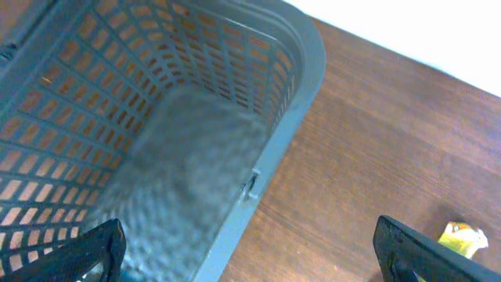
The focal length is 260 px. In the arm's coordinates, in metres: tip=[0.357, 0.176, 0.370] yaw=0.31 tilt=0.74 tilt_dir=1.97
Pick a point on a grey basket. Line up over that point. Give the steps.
Grey basket: at (159, 88)
Spot straight below the gripper: (267, 218)
Offset right in the picture ≈ -0.201 m
Offset up in the picture ≈ 0.231 m
Picture right, in the arm's axes = (cos(yaw), sin(yaw)) = (cos(0.31), sin(0.31)) = (0.952, 0.305)
Picture up, in the arm's axes = (-sin(yaw), cos(yaw)) = (-0.305, 0.952)
Move = offset right · picture right + offset up · picture up = -0.201 · (0.952, 0.305) + 0.231 · (-0.305, 0.952) = (-0.262, 0.159) m
Target = tip + move = (0.357, 0.176) + (-0.262, 0.159) = (0.095, 0.335) m
Length of the move = √((-0.262)² + 0.159²) = 0.306 m
Already lined up (within 0.02 m)? 0.306 ≥ 0.02, so no
